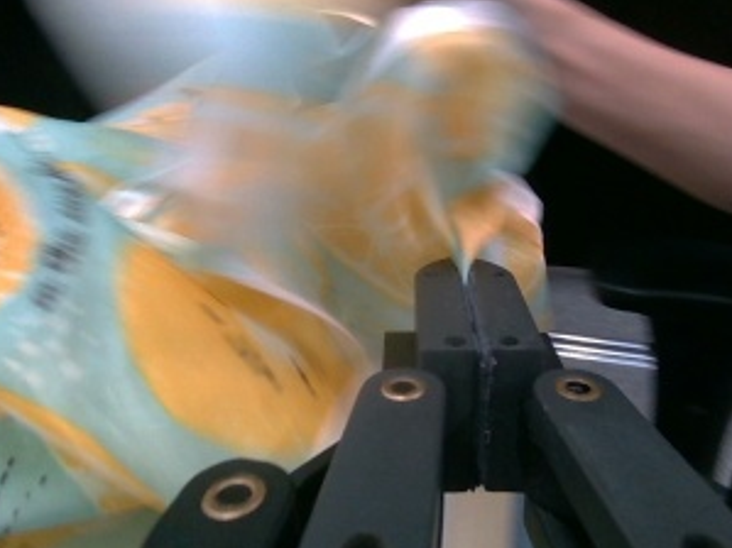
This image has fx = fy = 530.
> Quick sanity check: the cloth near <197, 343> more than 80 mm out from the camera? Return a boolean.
true
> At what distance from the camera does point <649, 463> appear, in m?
0.058 m or so.
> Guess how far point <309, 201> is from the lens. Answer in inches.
Depth: 6.6 in.
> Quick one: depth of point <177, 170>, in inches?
About 6.7 in from the camera.
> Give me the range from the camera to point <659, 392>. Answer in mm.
Looks like 416 mm.
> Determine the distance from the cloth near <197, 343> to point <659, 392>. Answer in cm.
Roughly 39.6 cm.
